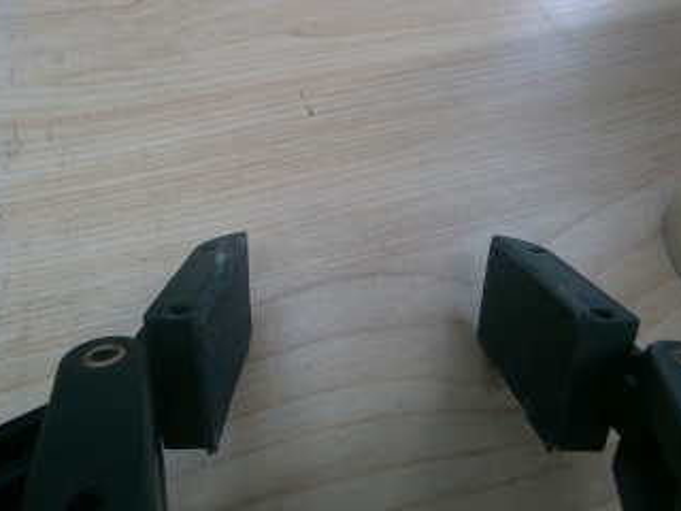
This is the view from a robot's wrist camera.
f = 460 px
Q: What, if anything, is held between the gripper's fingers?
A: Nothing is held between the fingers; the gripper is open and empty.
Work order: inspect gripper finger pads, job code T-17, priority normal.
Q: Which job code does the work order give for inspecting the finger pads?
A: The work order gives the job code T-17.
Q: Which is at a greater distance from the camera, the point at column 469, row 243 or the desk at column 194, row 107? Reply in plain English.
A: The desk at column 194, row 107 is more distant.
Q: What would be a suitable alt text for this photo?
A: Two dark gripper fingers held apart over a light wood-grain surface.
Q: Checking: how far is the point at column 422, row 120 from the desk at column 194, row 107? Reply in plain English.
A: I get 7.1 centimetres.
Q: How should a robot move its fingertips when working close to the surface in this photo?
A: It should lower them slowly and gently so they don't scratch or knock against the surface.
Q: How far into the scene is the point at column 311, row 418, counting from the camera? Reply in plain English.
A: Around 9.8 centimetres.
